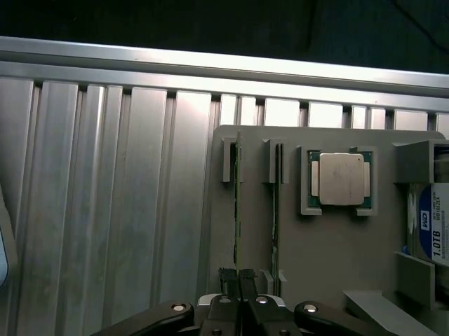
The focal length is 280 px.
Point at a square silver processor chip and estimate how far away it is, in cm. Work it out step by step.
Location: (342, 175)
Edge pixels: (342, 153), (342, 205)
Span in the image = 205 − 153 = 52 px
Actual span ≈ 4.2 cm
Depth = focal length × actual span / span in the image = 280 × 4.2 / 52 = 22.6 cm
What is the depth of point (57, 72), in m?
0.244
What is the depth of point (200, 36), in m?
1.112
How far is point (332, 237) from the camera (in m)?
0.235
